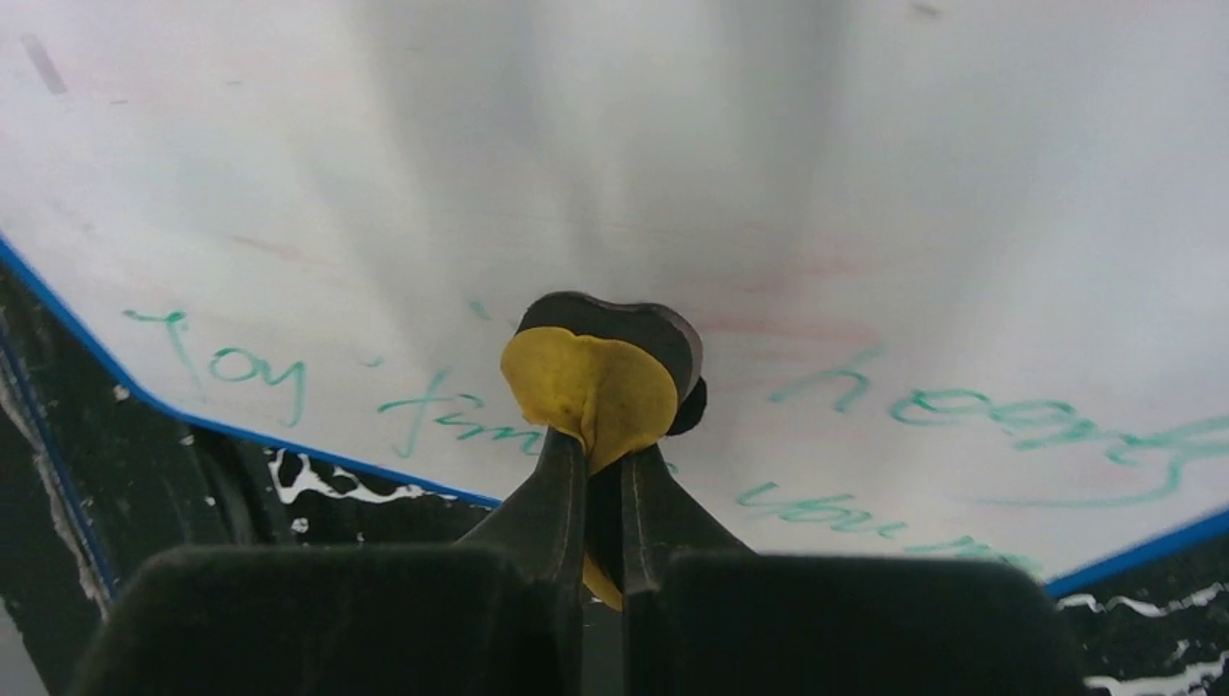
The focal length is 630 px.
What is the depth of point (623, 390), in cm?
11.6
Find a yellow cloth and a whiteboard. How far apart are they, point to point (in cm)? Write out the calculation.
Yellow cloth: pixel (594, 390), depth ≈ 11.8 cm
Whiteboard: pixel (902, 184), depth ≈ 17.7 cm
Gap across the image ≈ 10.1 cm
Depth gap = 17.7 − 11.8 = 5.9 cm
Distance = √(gap across the image² + depth gap²) = √(10.1² + 5.9²) = 11.7 cm
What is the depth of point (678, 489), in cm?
10.2
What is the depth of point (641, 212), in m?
0.189
